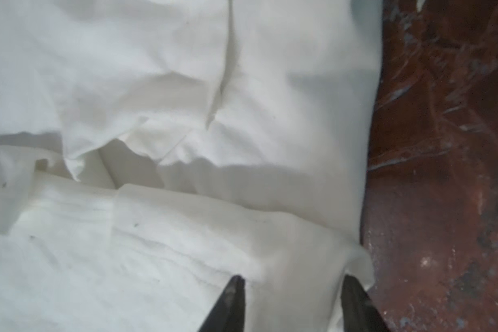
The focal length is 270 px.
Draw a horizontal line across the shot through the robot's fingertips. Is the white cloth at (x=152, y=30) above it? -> yes
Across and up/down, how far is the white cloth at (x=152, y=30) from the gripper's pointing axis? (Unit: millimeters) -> 54 millimeters to the left; 72 millimeters up
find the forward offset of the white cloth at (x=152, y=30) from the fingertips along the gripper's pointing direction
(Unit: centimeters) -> ~5.6 centimeters
